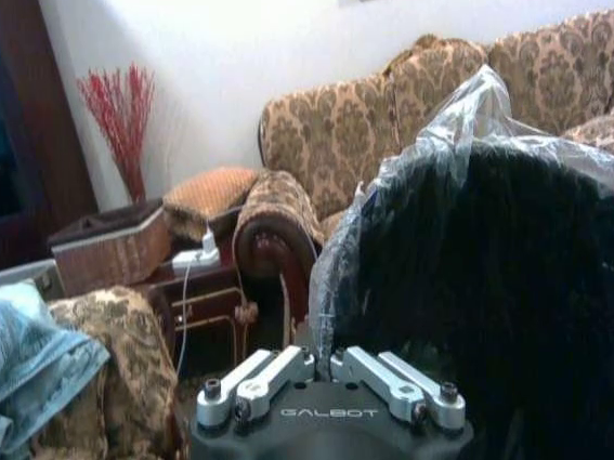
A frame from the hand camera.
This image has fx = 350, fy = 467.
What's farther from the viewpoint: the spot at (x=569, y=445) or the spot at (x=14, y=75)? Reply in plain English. Of the spot at (x=569, y=445) and the spot at (x=14, y=75), the more remote from the camera is the spot at (x=14, y=75).
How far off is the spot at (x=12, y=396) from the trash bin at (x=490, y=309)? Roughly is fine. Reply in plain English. The 3D distance between the trash bin at (x=490, y=309) and the spot at (x=12, y=396) comes to 0.9 metres.
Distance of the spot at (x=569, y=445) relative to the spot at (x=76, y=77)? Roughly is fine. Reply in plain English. The segment joining the spot at (x=76, y=77) and the spot at (x=569, y=445) has a length of 2.5 metres.
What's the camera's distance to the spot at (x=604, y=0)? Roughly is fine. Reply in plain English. The distance from the camera to the spot at (x=604, y=0) is 2.1 metres.
